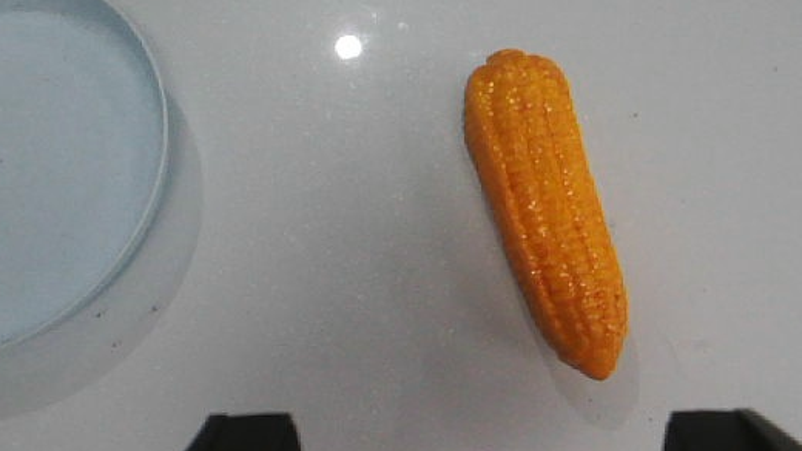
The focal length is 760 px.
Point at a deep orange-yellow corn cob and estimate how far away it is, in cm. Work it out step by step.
Location: (546, 209)
Edge pixels: (500, 52), (592, 377)
Apparent size = sqrt((592 - 500)**2 + (377 - 52)**2) = 338 px
Actual size ~ 13.5 cm
Depth = focal length * actual size / apparent size = 760 * 13.5 / 338 = 30.4 cm
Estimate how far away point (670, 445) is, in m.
0.107
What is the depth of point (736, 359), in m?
0.312
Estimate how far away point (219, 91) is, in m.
0.353
